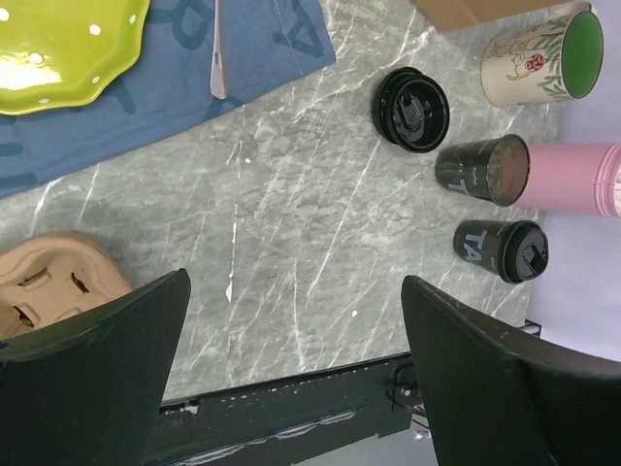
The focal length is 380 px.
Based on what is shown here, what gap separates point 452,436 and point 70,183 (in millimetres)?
339

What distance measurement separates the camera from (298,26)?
0.39 m

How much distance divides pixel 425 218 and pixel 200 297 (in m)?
0.33

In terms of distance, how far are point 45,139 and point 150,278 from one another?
14.7 cm

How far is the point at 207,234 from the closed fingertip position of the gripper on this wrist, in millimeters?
256

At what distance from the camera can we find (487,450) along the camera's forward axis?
7.8cm

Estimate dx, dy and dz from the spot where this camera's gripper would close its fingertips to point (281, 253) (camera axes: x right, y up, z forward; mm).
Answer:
(-25, -3, 283)

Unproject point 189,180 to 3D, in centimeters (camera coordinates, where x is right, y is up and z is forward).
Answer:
(-11.5, 5.3, 36.6)

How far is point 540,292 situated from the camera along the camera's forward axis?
2.481ft

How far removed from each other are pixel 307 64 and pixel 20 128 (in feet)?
0.87

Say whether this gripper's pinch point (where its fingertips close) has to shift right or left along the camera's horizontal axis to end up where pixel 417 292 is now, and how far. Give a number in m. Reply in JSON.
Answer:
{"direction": "right", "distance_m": 0.042}

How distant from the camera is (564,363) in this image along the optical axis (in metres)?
0.07

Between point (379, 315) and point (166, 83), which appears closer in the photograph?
point (166, 83)

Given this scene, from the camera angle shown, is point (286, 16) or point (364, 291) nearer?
point (286, 16)

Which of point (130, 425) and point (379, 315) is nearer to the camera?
point (130, 425)

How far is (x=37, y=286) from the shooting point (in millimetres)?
298

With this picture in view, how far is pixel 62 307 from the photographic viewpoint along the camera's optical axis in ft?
1.01

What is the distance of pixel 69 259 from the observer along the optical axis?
0.30 m

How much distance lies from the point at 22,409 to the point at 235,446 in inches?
17.26

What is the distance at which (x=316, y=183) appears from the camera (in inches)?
17.27

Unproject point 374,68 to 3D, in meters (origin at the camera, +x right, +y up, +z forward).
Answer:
(0.077, 0.198, 0.449)

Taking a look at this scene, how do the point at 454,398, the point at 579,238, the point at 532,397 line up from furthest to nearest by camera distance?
the point at 579,238 > the point at 454,398 > the point at 532,397

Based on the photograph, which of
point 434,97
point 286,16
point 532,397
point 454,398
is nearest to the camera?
point 532,397

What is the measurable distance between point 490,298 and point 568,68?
1.216 feet

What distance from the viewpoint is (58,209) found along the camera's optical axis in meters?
0.32

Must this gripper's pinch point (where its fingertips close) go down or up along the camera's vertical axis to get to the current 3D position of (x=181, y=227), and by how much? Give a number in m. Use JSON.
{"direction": "up", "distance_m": 0.025}

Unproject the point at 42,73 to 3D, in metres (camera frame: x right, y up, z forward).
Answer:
(-0.203, 0.123, 0.285)
